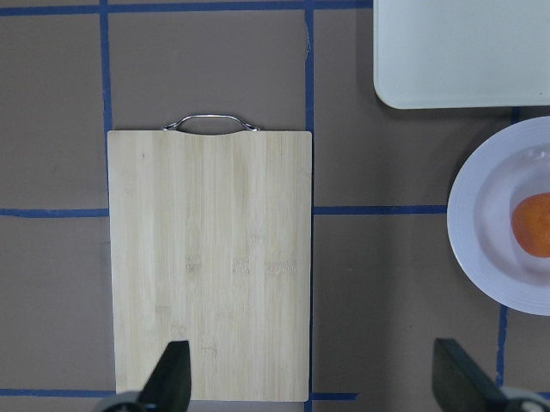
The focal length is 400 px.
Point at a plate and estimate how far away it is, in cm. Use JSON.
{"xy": [507, 171], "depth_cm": 45.7}
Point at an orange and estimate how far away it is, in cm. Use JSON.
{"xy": [531, 214], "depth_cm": 43.4}
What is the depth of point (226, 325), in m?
0.493
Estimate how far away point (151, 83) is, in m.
0.474
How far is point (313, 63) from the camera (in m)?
0.467
